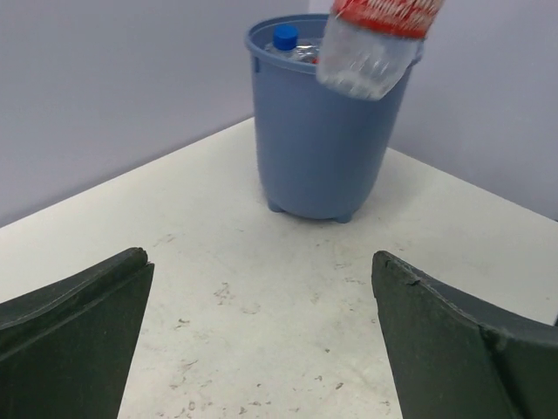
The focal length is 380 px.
In the approach direction, what's the distance between the fingertips and the bottle @ (375, 28)? Round it.

About 16 cm

Is the gripper more to the left than the bottle @ (375, 28) is?

Yes

